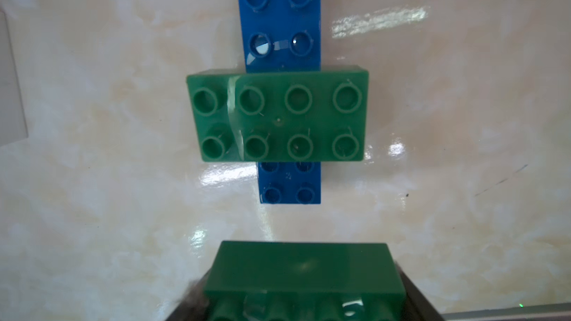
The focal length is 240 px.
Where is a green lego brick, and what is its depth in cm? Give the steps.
Position in the image: (270, 116)
Edge pixels: (194, 118), (366, 113)
Size in the image = √((366 − 194)² + (118 − 113)²) = 172 px
Physical size ≈ 6.1 cm
Distance from the camera = focal length × physical size / size in the image = 240 × 6.1 / 172 = 8.5 cm
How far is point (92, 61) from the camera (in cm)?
12.0
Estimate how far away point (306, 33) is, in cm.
9.2
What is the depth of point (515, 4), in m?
0.102
